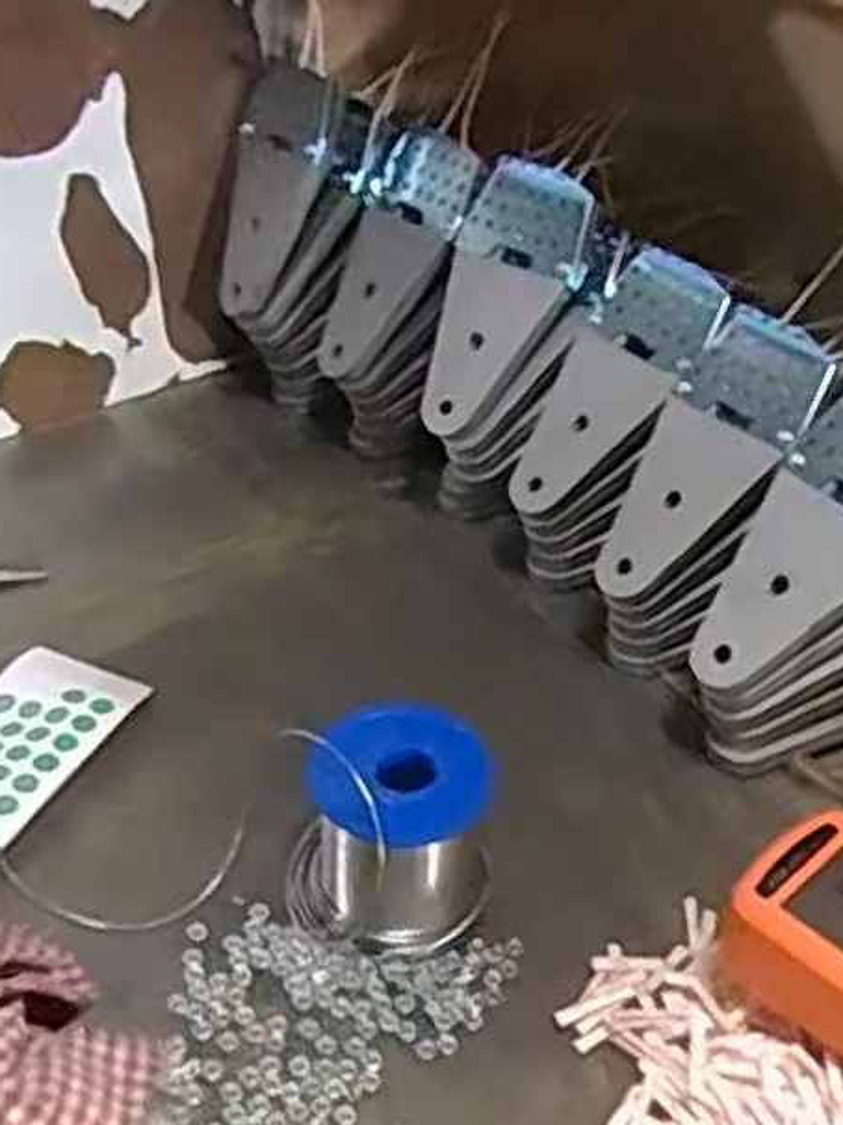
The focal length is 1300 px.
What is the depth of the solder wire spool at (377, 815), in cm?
47.3
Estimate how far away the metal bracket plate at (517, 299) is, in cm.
65.6
